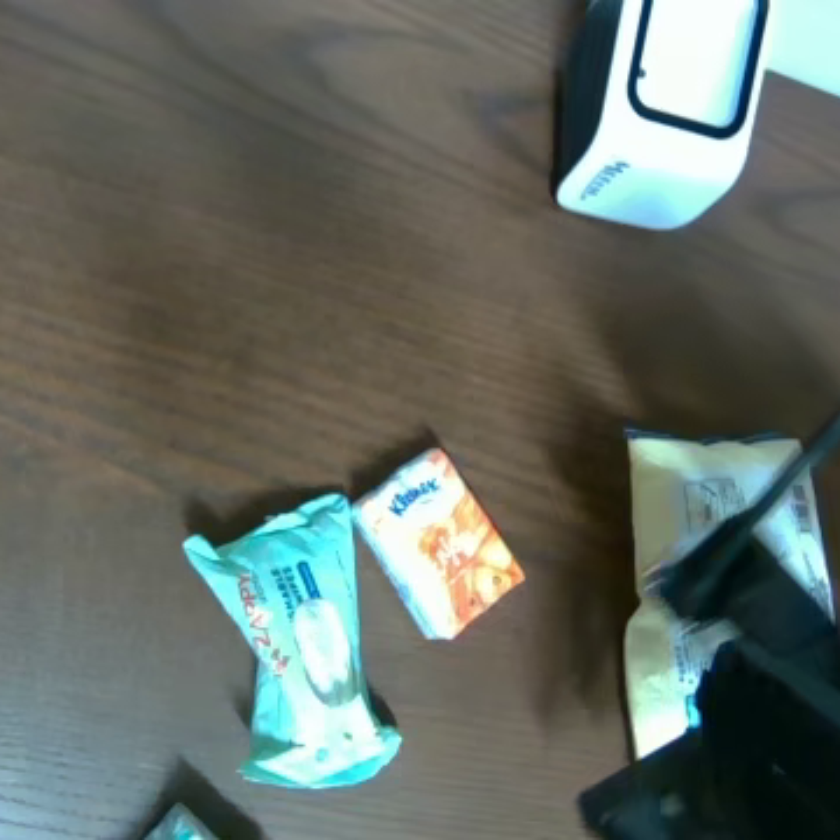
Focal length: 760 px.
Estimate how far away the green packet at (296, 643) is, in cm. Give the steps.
True size ~ 11.0 cm
Endpoints: (266, 522), (331, 785)
Size in pixels = sqrt((331 - 266)**2 + (785 - 522)**2) = 271 px
Distance from the camera = focal length * true size / size in pixels = 760 * 11.0 / 271 = 30.8 cm
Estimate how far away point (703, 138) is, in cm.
38.4
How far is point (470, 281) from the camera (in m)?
0.408
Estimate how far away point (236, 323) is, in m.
0.369
